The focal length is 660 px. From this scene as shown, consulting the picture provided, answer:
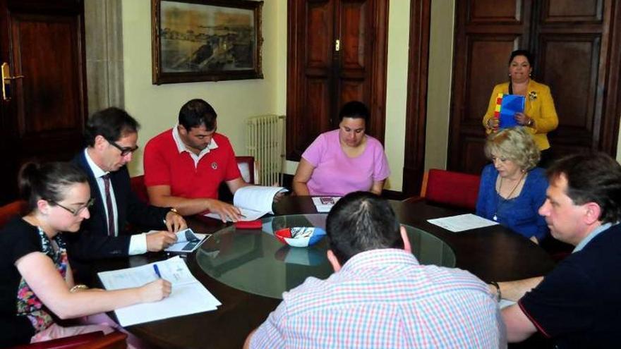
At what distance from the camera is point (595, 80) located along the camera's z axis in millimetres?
5168

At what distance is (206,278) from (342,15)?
4.20 metres

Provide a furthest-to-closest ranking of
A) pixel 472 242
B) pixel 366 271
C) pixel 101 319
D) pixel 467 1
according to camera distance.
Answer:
pixel 467 1 > pixel 472 242 > pixel 101 319 > pixel 366 271

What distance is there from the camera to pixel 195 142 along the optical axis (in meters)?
3.32

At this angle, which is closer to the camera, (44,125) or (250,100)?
(44,125)

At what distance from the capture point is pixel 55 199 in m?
2.02

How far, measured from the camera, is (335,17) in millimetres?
5969

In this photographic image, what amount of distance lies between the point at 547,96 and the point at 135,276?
3508 mm

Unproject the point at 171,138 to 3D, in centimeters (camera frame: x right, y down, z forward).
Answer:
(-71, -18, 333)

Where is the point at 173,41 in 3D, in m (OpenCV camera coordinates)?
(-1.09, -1.06, 5.27)

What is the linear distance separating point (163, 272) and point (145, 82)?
10.4ft

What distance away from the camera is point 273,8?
20.6ft

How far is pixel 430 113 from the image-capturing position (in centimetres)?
569

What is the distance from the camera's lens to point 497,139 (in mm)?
3121

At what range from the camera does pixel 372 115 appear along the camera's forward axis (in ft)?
19.3

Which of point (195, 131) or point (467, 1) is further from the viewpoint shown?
point (467, 1)

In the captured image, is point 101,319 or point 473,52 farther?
point 473,52

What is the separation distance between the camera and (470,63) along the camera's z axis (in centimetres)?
572

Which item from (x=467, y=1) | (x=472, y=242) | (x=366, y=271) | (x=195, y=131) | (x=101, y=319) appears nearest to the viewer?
(x=366, y=271)

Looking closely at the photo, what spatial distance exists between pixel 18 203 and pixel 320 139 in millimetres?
1889

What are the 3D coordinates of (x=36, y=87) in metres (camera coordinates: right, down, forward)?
(-1.89, -0.60, 4.54)

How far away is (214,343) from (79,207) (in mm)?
665

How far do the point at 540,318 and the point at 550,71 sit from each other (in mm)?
4032
